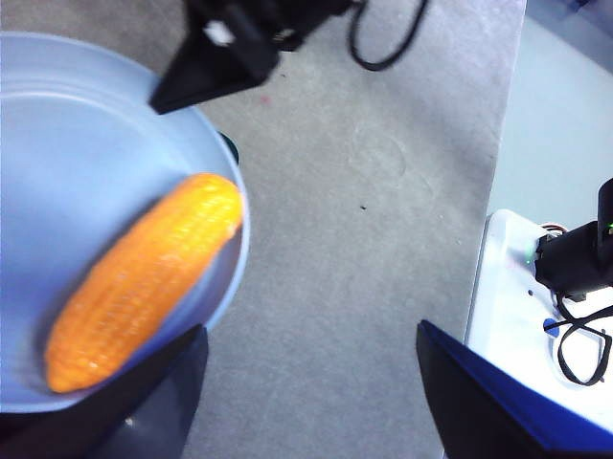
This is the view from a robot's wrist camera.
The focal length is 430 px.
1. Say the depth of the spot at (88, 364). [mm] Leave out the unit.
216
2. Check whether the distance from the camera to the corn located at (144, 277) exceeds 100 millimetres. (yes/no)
yes
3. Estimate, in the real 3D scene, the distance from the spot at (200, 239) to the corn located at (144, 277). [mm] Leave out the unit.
39
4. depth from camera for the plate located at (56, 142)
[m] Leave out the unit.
0.272
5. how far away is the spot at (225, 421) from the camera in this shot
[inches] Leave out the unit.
11.4
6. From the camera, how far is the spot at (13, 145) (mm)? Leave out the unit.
260
